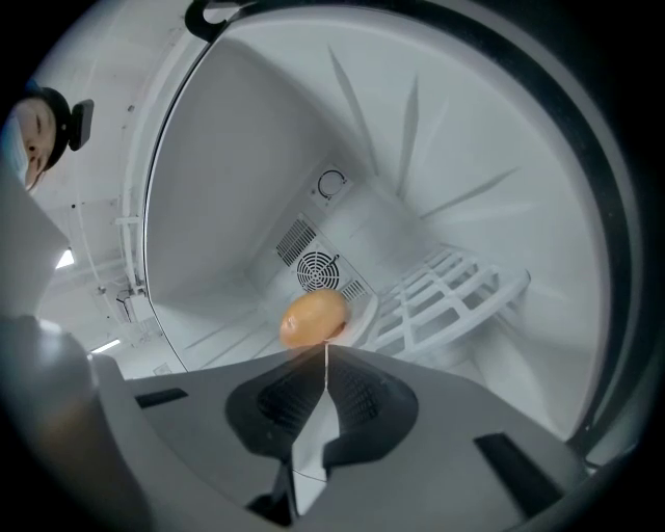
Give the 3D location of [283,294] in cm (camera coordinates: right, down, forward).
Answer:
(-9.7, 5.7, 32.3)

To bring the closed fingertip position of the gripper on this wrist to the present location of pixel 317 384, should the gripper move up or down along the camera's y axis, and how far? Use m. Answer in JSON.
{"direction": "down", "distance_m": 0.032}

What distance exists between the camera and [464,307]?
68 mm

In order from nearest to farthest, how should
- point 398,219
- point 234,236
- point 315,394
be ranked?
point 315,394, point 398,219, point 234,236

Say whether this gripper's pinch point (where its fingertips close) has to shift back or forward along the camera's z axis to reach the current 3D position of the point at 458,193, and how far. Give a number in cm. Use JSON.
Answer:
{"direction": "back", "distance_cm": 4.3}

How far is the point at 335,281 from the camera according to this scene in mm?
265

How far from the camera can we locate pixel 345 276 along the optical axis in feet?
0.85

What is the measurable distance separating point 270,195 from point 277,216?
0.190 feet

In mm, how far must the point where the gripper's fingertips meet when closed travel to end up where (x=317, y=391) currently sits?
39

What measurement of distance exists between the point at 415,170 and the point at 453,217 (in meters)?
0.04

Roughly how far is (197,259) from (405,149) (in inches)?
11.65

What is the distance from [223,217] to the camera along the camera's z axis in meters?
0.19

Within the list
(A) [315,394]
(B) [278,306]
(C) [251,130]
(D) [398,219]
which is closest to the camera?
(A) [315,394]

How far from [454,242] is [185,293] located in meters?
0.40

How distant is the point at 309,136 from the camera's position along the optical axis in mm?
164

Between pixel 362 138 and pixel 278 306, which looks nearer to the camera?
pixel 362 138

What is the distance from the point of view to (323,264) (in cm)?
26.6

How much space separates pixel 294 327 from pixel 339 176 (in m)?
0.23

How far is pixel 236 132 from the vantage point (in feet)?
0.36

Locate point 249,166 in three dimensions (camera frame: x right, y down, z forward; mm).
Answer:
(-93, -119, 155)

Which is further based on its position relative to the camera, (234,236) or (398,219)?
(234,236)

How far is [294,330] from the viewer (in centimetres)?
16.6

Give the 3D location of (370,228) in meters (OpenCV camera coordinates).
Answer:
(0.062, -0.060, 0.228)

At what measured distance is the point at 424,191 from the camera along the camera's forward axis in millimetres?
100

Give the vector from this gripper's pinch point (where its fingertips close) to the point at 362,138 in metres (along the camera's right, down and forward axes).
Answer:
(0.035, -0.161, 0.003)

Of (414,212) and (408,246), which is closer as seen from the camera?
(414,212)

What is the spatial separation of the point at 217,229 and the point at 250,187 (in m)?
0.08
